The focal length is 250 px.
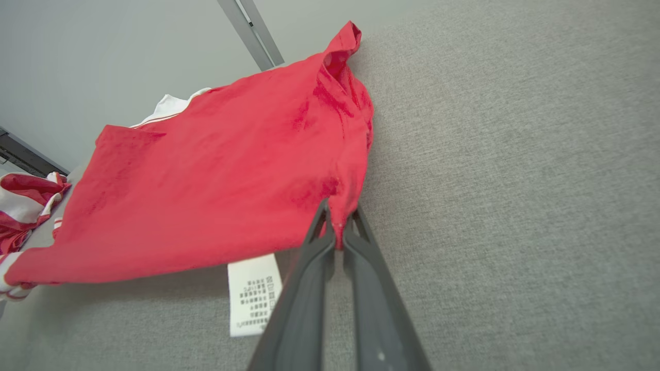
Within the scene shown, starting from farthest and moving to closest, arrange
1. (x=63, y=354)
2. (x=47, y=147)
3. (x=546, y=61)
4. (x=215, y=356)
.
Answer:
(x=47, y=147) → (x=63, y=354) → (x=546, y=61) → (x=215, y=356)

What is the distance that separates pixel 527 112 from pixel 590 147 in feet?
0.138

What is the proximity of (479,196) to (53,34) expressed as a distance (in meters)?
1.056

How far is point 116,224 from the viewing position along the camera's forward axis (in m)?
0.235

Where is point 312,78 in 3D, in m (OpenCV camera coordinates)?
(-0.019, -0.110, 0.266)

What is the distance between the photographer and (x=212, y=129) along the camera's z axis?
290 millimetres

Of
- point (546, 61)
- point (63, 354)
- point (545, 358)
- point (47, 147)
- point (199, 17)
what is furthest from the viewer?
point (47, 147)

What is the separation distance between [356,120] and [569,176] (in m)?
0.129

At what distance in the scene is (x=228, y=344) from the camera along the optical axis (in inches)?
6.13

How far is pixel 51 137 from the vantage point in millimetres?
885

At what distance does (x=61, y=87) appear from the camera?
0.753 metres

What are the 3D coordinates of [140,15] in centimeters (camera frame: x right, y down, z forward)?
(-48.2, -42.7, 62.3)

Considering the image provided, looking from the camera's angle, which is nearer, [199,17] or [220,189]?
[220,189]

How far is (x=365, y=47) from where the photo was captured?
0.314 metres

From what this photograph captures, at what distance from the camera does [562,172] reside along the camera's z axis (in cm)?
13.6

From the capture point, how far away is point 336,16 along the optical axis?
24.84 inches

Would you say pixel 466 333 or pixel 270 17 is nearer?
pixel 466 333

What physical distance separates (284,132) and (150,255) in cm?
13.6

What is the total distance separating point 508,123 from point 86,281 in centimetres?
32.5

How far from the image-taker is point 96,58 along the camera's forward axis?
0.696 meters

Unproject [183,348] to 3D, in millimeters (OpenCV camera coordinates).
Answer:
(-98, 110, 167)

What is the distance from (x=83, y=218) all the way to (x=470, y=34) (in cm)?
43.7
